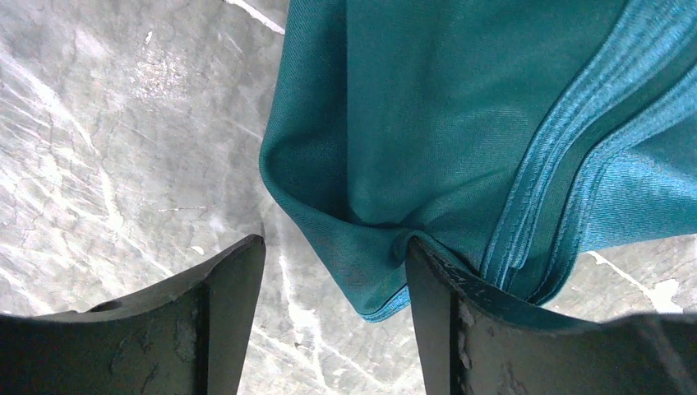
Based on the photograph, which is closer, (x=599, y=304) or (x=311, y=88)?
(x=311, y=88)

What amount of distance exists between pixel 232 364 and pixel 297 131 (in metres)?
0.077

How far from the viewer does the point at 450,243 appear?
0.139 meters

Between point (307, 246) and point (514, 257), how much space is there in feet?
0.281

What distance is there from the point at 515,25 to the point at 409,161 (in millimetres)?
51

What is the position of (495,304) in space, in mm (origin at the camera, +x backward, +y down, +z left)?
(-78, 23, -33)

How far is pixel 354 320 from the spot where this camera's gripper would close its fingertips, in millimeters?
58

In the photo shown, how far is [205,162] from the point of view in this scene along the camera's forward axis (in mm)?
134

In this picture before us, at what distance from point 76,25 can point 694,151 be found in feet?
0.675

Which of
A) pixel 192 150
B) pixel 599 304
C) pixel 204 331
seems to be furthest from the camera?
pixel 599 304

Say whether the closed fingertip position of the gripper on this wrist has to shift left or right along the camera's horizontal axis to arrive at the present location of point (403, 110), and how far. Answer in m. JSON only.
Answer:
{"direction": "right", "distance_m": 0.024}

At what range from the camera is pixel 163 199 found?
14.4cm

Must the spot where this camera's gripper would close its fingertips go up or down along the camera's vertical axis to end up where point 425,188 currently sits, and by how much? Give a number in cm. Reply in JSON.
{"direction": "up", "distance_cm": 2.2}

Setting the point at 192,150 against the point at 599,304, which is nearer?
the point at 192,150

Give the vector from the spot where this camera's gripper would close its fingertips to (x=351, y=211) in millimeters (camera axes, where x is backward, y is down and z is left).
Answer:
(19, -13, -7)

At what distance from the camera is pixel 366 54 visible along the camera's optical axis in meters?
0.104

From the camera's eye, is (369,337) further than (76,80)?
Yes

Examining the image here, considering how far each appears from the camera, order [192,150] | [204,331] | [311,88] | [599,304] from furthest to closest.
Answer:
[599,304], [192,150], [311,88], [204,331]

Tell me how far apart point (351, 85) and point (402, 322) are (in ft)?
0.420

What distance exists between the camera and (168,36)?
4.32 inches

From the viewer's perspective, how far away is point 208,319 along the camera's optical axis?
0.297 feet

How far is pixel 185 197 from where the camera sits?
143mm

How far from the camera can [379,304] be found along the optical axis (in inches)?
6.07

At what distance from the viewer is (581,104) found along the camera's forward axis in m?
0.113

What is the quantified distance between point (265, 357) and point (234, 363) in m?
0.101

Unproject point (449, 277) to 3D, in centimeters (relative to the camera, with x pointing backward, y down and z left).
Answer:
(-9.7, 2.1, -2.8)

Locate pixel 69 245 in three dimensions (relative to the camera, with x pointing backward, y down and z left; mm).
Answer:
(-159, 21, 126)
